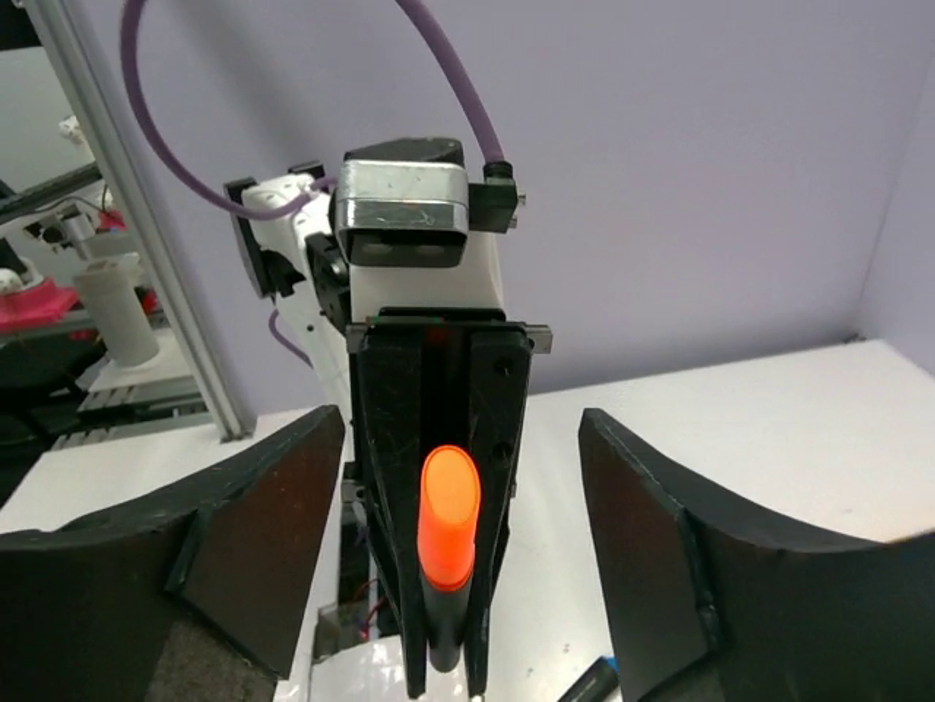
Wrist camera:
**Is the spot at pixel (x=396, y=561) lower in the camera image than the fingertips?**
Yes.

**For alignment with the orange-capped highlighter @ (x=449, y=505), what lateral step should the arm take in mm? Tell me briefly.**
Measured sideways from the fingers, the position of the orange-capped highlighter @ (x=449, y=505) is 2 mm left.

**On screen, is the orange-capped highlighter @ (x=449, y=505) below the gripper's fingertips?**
Yes.

